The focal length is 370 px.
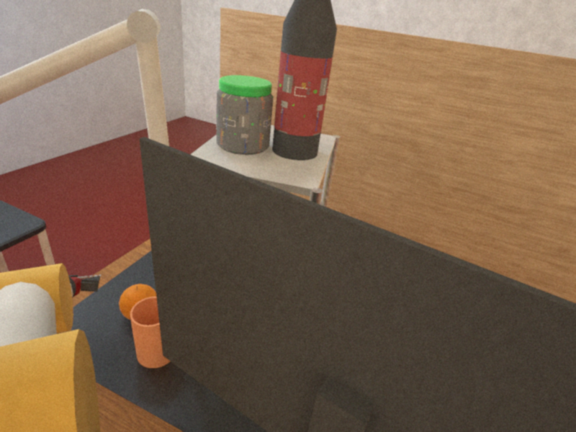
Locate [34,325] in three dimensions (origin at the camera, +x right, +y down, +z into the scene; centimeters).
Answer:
(-22.8, 9.9, 32.9)

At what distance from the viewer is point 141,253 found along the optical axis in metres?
0.98

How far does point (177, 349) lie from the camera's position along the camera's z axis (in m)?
0.57

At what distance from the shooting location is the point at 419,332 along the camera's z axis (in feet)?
1.04

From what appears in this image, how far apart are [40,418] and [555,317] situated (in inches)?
12.68

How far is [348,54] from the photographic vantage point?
36.55 inches

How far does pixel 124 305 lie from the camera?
2.464 feet

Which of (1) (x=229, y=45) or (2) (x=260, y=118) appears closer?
(2) (x=260, y=118)

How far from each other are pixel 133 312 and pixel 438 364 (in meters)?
0.55

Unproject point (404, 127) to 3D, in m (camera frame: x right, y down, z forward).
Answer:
(0.301, -0.230, 0.944)

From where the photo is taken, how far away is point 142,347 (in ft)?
2.20

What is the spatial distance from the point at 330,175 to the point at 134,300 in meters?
0.48

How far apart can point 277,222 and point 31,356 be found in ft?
0.70

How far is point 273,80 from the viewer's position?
1048mm

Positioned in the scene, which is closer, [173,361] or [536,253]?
[173,361]

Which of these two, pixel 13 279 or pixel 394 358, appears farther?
pixel 13 279

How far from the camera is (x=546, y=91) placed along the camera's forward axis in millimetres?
784
